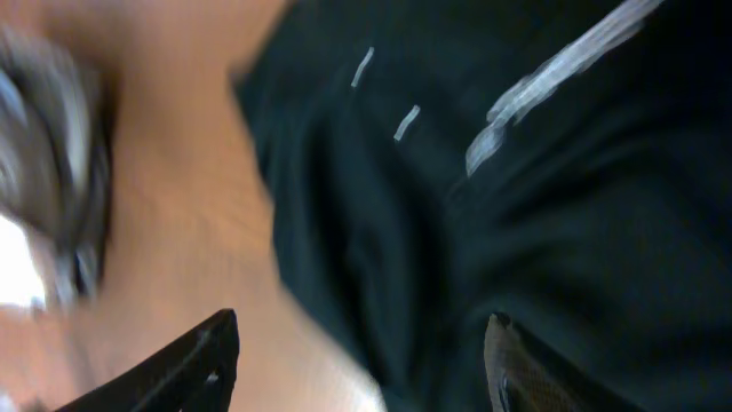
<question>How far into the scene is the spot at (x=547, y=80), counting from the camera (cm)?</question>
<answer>17.5 centimetres</answer>
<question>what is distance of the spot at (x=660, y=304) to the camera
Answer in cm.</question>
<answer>16.1 centimetres</answer>
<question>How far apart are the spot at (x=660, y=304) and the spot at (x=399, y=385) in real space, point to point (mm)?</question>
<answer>147 millimetres</answer>
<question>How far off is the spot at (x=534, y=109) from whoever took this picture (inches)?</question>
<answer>7.0 inches</answer>
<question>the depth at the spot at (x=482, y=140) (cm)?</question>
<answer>19.4 centimetres</answer>
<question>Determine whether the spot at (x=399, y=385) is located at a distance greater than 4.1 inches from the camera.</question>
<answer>yes</answer>
